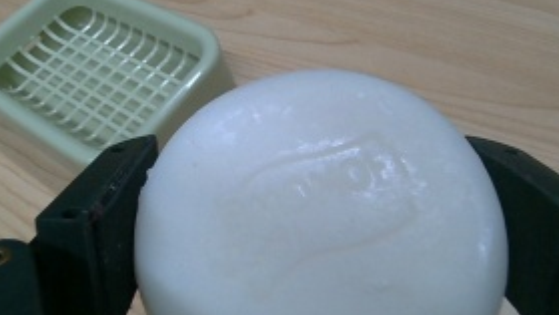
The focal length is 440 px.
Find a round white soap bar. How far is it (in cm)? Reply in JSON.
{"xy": [321, 255], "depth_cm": 6.9}
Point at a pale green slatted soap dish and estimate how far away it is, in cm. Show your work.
Location: (97, 69)
Opposite edges: (26, 129), (169, 12)
Size in the image = √((169 - 26)² + (129 - 12)²) = 185 px
Physical size ≈ 8.5 cm
Distance = focal length · physical size / size in the image = 440 · 8.5 / 185 = 20.2 cm
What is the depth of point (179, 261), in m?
0.07
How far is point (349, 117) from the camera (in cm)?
7.9
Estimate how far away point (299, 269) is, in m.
0.07
